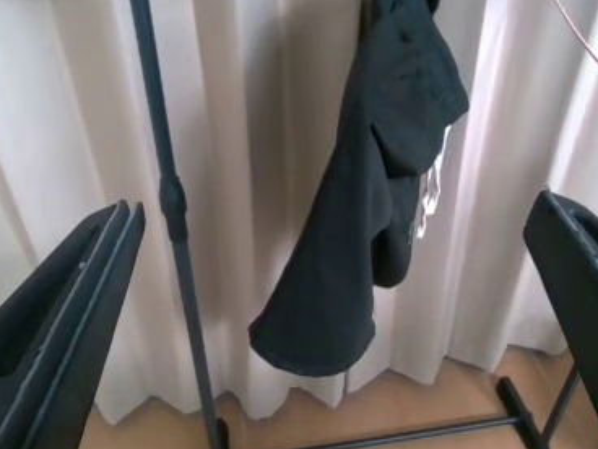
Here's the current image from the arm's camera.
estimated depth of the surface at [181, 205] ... 27.0 in
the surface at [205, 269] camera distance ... 42.7 in
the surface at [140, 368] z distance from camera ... 49.1 in
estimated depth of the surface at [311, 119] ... 35.6 in
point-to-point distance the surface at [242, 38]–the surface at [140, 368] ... 32.5 in
